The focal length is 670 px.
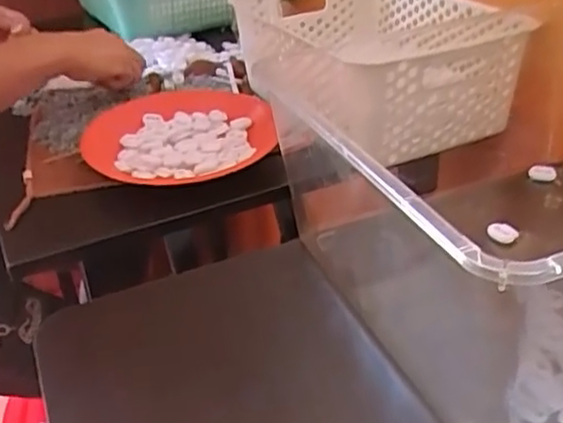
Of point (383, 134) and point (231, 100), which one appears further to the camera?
point (231, 100)

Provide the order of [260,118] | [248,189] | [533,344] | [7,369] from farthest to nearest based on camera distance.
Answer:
[7,369]
[260,118]
[248,189]
[533,344]

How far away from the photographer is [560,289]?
1.400ft

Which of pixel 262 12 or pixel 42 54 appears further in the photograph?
pixel 262 12

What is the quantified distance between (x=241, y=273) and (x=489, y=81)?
317 millimetres

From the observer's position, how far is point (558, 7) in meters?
0.59

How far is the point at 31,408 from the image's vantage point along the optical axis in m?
1.26

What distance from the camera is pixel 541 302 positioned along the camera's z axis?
1.381 feet

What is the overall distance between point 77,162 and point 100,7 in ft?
1.30

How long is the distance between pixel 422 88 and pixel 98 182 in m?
0.30

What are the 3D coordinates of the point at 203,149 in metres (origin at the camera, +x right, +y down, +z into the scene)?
(-0.075, -0.060, 0.641)

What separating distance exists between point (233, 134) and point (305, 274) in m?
0.23

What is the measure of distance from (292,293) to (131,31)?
675mm

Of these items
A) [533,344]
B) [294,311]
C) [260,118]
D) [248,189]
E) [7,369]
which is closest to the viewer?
[533,344]

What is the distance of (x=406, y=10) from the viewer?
833 mm

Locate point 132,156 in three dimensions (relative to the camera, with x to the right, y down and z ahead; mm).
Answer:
(-142, -52, 639)

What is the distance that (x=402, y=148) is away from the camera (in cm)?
61.8

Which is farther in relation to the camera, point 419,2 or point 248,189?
point 419,2

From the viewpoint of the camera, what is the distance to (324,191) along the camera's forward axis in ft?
2.07

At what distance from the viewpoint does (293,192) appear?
0.62 metres

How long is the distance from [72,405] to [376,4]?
63.2 cm

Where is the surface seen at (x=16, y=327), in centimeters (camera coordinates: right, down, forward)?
(-30.3, 13.2, 76.5)

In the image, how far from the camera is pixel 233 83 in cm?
82.2
